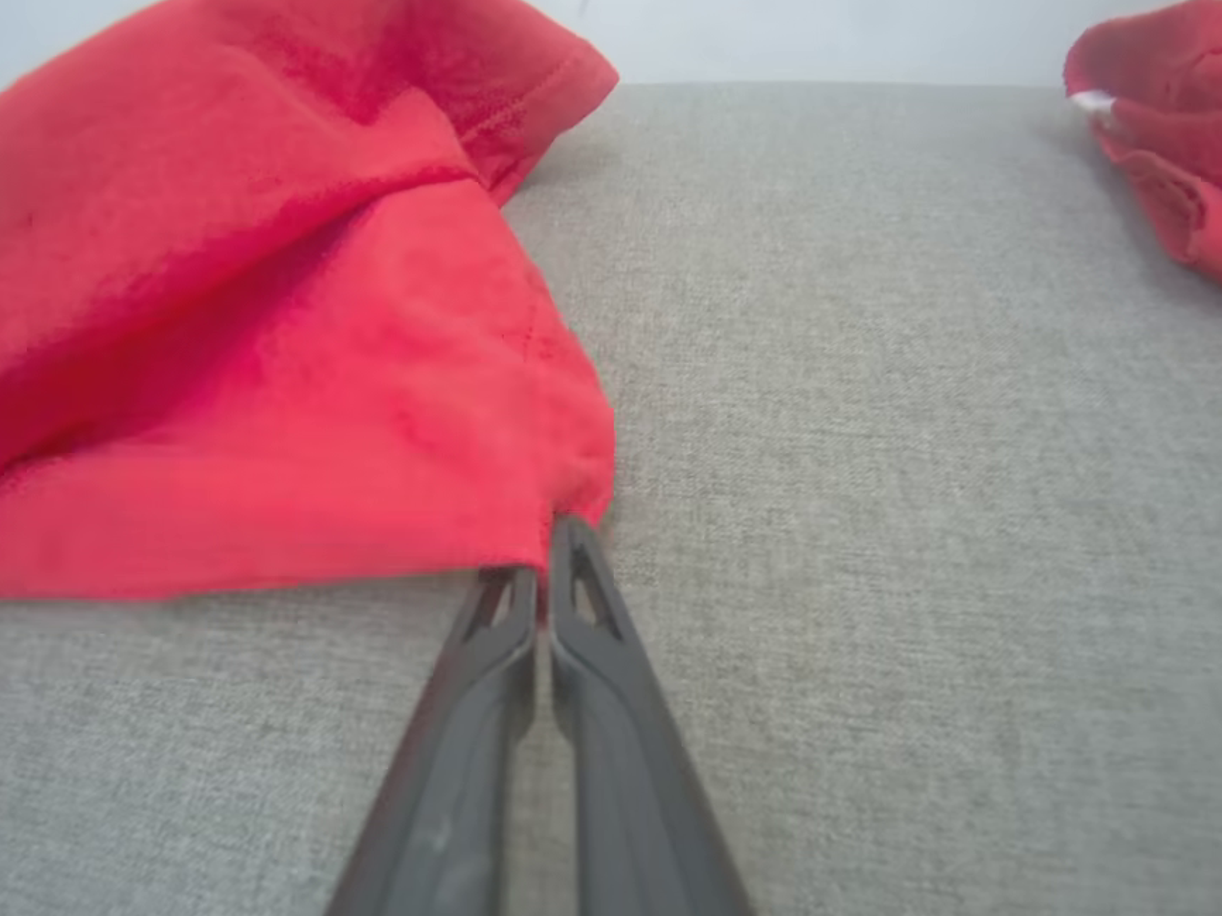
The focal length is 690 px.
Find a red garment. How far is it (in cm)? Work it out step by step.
Position in the image: (157, 353)
Opposite edges: (116, 25), (158, 594)
Size in pixels = √((158 - 116)² + (594 - 25)²) = 571 px
Physical size ≈ 10.7 cm
Depth = focal length · physical size / size in pixels = 690 · 10.7 / 571 = 12.9 cm
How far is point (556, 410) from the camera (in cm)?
12.9
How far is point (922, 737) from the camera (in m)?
0.108
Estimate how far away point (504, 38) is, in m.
0.186
